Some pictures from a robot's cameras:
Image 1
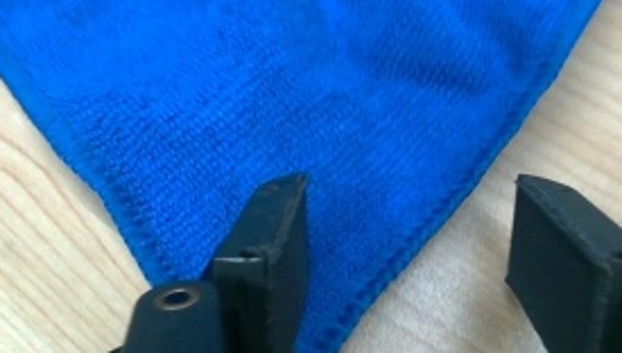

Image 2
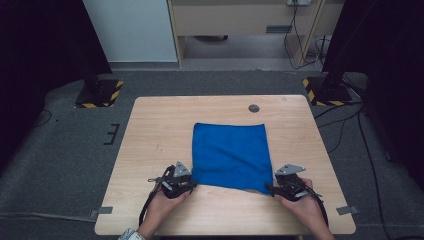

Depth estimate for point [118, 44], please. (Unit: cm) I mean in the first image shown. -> 12.6
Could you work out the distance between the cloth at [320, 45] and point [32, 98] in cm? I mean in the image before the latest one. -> 6.7
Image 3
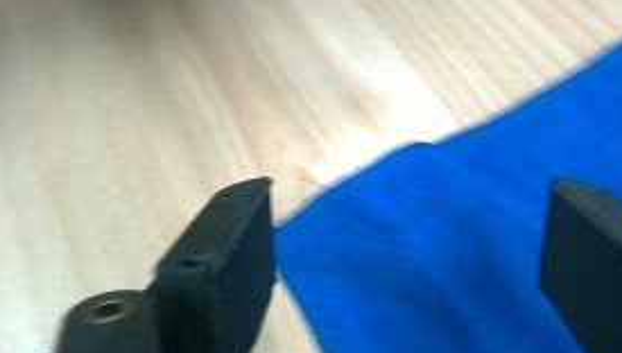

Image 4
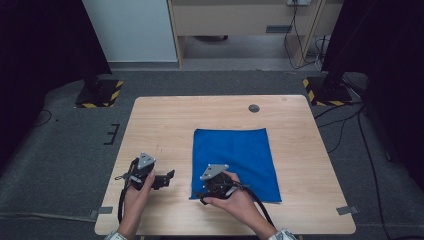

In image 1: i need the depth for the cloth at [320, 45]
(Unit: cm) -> 11.9
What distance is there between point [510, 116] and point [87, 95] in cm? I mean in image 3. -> 15.5
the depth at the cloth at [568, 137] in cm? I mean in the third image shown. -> 15.5
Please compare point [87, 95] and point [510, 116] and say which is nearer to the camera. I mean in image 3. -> point [510, 116]
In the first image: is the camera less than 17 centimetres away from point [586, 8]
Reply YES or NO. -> YES
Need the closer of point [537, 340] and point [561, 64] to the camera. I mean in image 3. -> point [537, 340]
